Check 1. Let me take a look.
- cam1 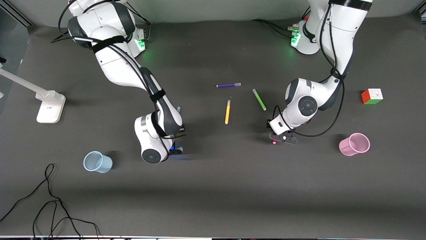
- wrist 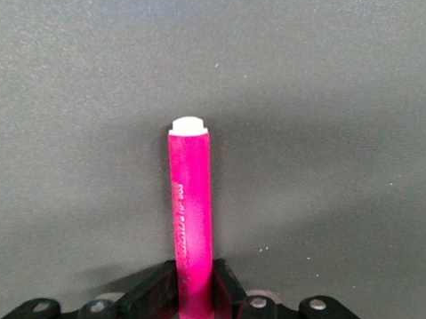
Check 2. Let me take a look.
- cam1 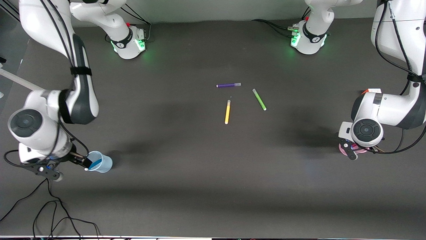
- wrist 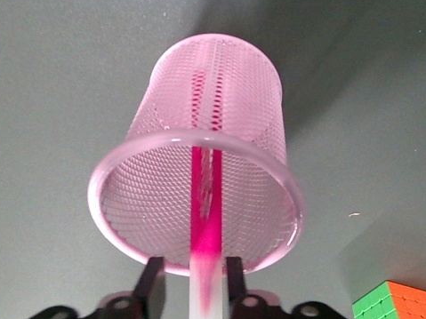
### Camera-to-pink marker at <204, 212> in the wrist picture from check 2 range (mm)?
147mm from the camera.

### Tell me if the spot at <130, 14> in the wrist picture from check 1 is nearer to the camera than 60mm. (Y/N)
N

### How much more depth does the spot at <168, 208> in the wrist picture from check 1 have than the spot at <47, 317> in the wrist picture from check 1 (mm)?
43mm more distance.

